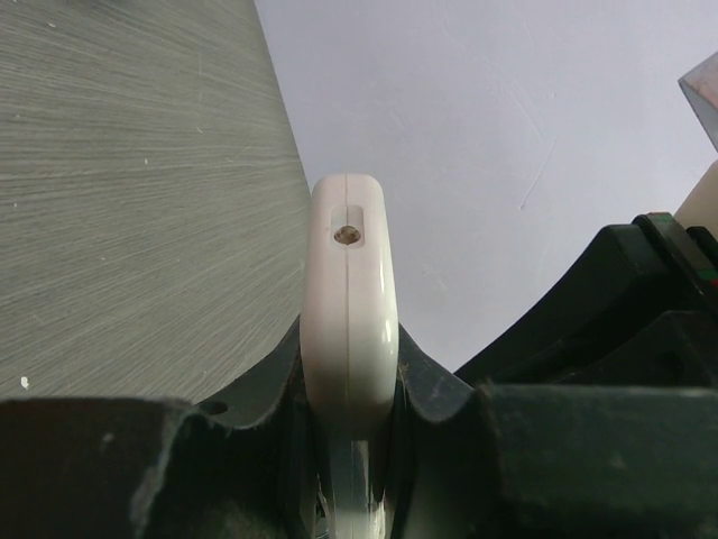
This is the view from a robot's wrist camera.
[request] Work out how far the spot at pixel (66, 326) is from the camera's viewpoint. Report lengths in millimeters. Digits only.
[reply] 220
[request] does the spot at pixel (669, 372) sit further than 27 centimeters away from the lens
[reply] No
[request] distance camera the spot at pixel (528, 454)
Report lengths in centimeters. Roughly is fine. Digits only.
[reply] 3
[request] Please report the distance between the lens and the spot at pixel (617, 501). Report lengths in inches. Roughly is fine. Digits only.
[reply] 1
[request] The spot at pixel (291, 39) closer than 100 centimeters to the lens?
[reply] Yes
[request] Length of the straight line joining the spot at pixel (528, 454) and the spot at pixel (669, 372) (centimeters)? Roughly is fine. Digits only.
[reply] 10
